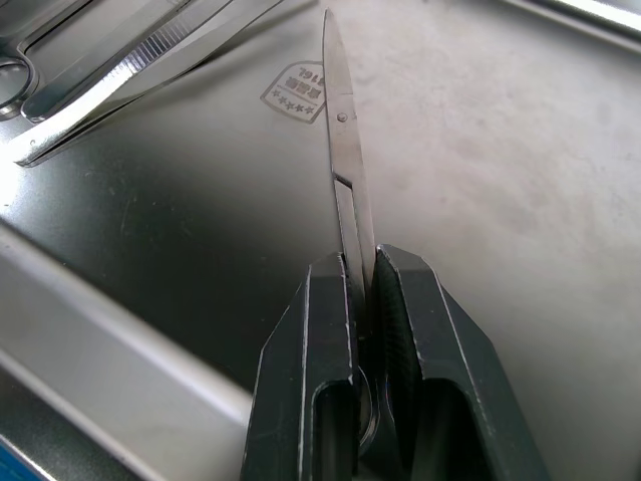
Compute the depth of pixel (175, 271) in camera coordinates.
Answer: 10.3 centimetres
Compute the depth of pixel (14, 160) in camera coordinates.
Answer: 11.5 centimetres
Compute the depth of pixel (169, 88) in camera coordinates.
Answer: 12.7 centimetres
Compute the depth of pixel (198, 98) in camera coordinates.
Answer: 12.6 centimetres
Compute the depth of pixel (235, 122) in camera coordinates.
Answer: 12.4 centimetres
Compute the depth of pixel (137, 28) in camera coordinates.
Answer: 13.2 centimetres
